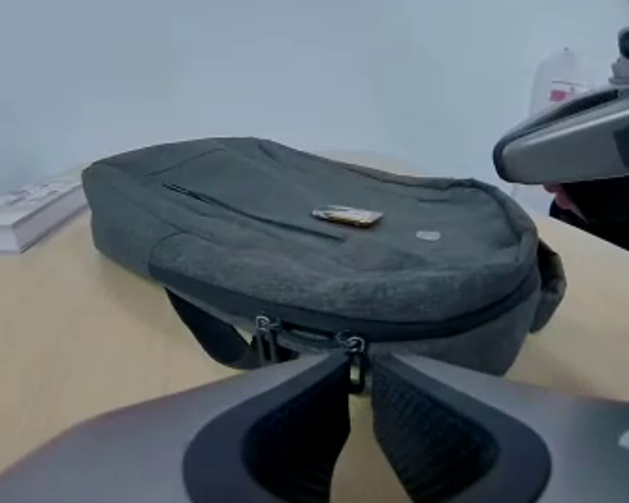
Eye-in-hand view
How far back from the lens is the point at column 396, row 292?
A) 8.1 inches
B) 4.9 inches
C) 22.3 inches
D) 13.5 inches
B)
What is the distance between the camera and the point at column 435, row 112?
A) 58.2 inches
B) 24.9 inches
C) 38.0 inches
C)
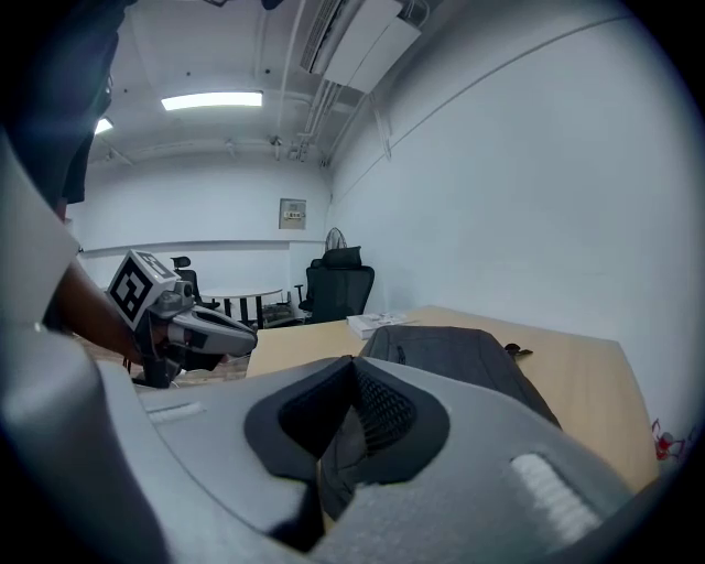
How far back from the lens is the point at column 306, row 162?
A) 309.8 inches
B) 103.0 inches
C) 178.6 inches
B)
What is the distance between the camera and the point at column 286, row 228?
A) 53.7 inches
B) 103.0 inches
B)
